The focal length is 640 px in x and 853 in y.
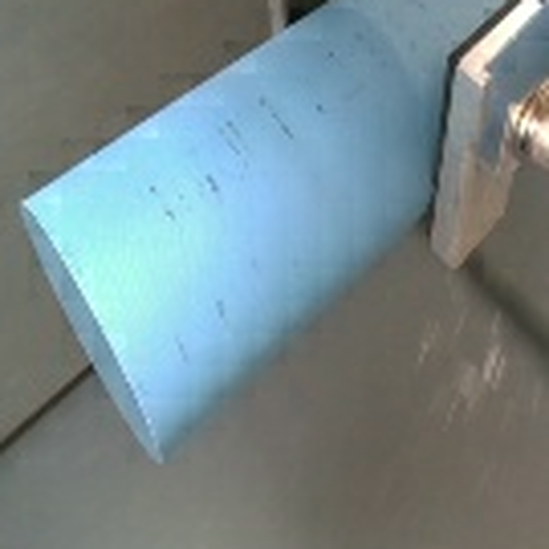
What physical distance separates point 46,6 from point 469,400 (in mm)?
250

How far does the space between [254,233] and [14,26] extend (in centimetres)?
24.0

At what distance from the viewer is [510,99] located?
0.353 feet

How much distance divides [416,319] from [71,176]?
0.25 m

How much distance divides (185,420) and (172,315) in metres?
0.01

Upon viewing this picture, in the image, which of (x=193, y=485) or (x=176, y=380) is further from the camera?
(x=193, y=485)

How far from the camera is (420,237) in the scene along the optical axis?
0.35m

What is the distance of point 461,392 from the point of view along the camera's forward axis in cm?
31.4

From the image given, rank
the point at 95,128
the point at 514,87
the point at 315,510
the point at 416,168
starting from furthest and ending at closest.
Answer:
the point at 95,128 > the point at 315,510 > the point at 416,168 > the point at 514,87

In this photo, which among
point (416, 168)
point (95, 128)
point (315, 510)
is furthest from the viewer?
point (95, 128)

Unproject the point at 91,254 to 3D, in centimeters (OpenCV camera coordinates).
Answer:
(-2.9, -0.2, 10.7)

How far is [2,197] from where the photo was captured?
1.027 feet

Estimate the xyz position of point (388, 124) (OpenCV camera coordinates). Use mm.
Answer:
(23, -22, 125)

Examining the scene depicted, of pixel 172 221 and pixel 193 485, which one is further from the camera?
pixel 193 485

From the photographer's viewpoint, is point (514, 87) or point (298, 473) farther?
point (298, 473)

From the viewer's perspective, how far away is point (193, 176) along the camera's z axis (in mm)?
114

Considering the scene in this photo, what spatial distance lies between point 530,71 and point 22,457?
0.29m

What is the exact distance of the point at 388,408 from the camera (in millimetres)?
316

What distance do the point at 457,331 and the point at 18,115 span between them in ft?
0.76

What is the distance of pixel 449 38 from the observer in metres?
0.13

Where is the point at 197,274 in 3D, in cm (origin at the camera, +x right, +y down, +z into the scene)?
(-1.3, 0.0, 11.0)

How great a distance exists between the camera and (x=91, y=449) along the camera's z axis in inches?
12.79

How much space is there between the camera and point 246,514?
0.30m
